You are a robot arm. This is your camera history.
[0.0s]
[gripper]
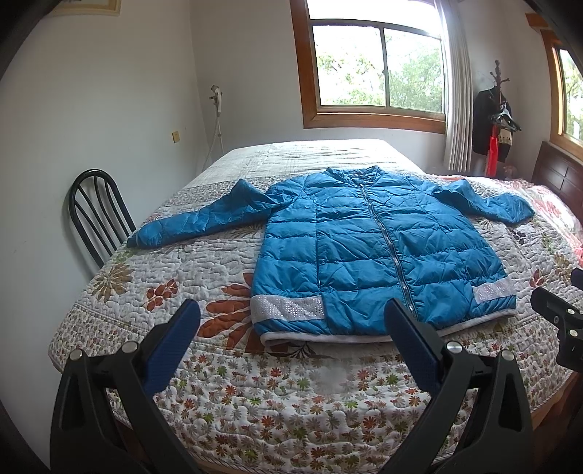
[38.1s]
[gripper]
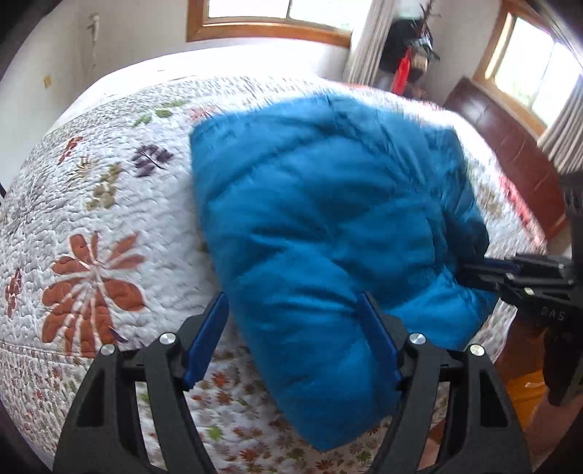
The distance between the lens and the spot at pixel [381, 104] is 57 cm.
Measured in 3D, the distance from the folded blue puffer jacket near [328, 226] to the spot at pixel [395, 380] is 10 cm.
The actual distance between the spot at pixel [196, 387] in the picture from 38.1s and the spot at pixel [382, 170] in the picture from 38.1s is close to 21 cm.
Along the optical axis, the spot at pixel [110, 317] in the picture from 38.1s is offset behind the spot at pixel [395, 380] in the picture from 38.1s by 8 cm.
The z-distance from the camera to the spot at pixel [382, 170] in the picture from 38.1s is 14 cm.
